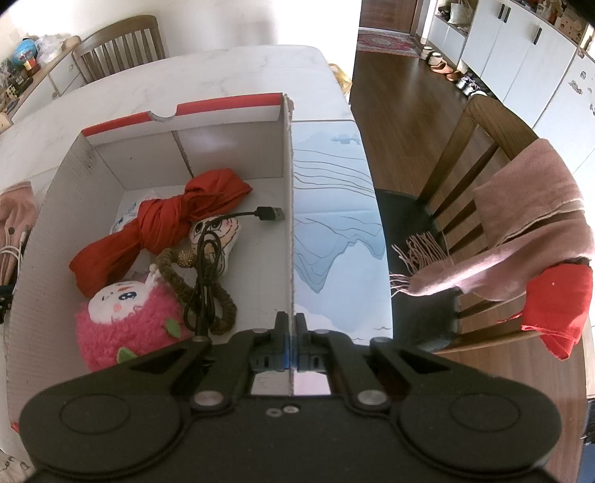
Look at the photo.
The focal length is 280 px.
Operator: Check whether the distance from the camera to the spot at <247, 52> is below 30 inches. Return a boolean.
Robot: true
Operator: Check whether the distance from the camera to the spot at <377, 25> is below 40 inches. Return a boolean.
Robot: false
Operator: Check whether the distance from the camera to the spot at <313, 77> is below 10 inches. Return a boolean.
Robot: false
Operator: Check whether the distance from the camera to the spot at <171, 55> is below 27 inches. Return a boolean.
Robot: false
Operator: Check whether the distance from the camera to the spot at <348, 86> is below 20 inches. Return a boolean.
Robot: false
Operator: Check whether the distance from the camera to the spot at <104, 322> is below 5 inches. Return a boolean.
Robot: false
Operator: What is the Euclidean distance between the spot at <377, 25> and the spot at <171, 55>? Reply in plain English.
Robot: The estimated distance from the spot at <171, 55> to the spot at <377, 25> is 88.9 inches.
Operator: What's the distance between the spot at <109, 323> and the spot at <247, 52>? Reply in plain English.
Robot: The distance of the spot at <109, 323> from the spot at <247, 52> is about 20.0 inches.
